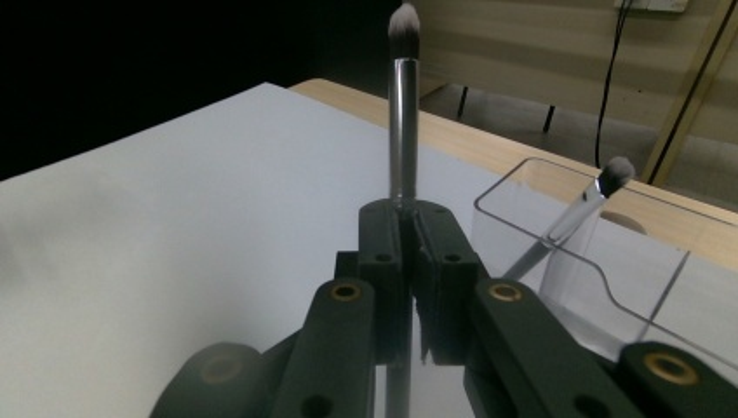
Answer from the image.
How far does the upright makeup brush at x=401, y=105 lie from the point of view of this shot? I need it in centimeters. roughly 8.4 cm
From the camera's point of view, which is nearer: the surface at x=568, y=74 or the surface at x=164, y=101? the surface at x=164, y=101
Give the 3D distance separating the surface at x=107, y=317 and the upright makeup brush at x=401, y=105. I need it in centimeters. roughly 30.0 cm
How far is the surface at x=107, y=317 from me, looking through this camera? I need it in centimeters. roughly 28.0 cm
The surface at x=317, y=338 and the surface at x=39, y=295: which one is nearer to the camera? the surface at x=317, y=338
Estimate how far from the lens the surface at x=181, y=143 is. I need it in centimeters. roughly 49.0 cm
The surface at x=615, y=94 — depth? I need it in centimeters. roughly 123.6 cm
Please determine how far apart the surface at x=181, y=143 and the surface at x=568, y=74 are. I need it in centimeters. roughly 128.9 cm
